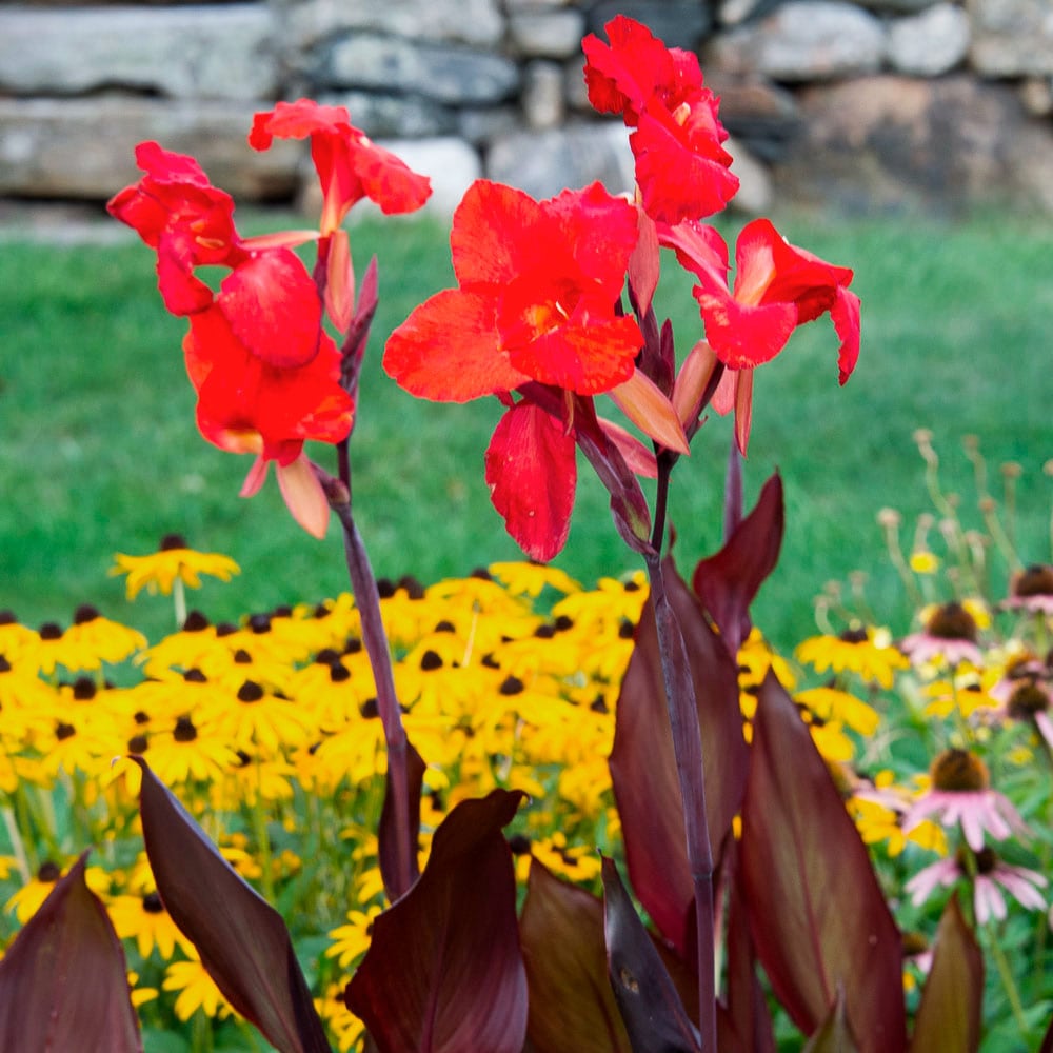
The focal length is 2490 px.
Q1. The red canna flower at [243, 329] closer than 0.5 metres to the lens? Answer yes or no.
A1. No.

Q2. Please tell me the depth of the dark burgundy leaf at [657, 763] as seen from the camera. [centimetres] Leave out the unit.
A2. 142.5

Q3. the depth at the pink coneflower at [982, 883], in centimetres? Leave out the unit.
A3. 164.9

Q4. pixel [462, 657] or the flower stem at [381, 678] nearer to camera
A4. flower stem at [381, 678]

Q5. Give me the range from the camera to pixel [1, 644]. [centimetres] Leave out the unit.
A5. 171.4

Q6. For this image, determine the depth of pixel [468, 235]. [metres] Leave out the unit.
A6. 1.063

